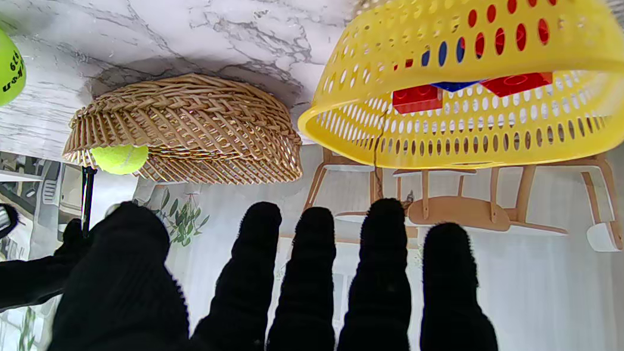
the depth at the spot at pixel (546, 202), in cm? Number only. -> 62
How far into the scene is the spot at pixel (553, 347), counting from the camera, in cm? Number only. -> 54
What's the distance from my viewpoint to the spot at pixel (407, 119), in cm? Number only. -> 29
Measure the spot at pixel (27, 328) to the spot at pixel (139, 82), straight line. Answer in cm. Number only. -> 195
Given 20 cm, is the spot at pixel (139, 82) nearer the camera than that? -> no
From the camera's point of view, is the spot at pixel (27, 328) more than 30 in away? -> yes
